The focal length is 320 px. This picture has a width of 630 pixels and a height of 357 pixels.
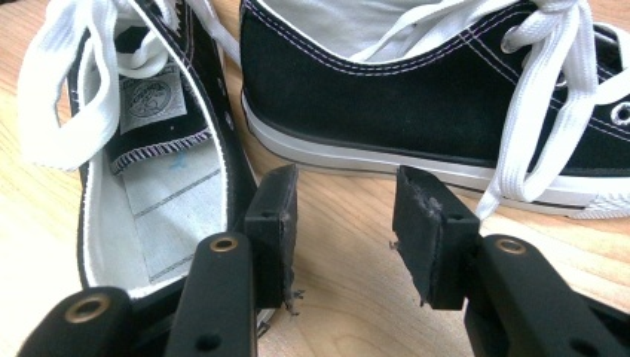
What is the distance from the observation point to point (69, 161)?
0.347 ft

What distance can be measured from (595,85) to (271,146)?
0.13 metres

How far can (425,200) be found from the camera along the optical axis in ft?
0.28

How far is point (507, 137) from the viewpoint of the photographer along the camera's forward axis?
0.399 ft

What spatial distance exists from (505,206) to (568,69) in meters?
0.07

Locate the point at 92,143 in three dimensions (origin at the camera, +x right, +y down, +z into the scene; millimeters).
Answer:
(-73, -11, 106)

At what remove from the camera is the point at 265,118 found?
14.8 centimetres

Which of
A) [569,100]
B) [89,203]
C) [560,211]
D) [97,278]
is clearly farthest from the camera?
[560,211]

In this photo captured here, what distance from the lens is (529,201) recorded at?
0.12 metres

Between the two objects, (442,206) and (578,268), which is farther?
(578,268)

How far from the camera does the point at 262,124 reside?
151 mm

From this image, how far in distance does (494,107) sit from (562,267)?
8.5 cm

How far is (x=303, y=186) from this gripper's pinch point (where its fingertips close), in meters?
0.06

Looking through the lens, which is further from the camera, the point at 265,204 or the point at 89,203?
the point at 89,203

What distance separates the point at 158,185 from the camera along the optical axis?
0.16 meters

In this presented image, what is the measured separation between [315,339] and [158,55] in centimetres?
13.7

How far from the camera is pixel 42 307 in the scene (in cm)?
14.7

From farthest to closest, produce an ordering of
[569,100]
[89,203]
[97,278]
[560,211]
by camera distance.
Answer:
[560,211], [569,100], [89,203], [97,278]

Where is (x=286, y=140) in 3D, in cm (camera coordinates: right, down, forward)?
(-1.3, -1.7, 15.0)

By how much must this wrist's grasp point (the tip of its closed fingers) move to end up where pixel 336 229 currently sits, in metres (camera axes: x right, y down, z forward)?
(0.002, 0.019, 0.048)

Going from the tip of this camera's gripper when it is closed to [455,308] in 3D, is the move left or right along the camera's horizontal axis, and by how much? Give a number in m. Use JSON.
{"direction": "right", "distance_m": 0.026}

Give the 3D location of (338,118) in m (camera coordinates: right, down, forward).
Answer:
(0.010, -0.025, 0.136)

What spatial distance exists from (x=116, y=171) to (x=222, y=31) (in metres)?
0.08

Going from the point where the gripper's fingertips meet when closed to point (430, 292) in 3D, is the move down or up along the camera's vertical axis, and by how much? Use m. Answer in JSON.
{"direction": "down", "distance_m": 0.021}

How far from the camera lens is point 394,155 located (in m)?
0.14

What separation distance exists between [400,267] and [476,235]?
0.277 ft
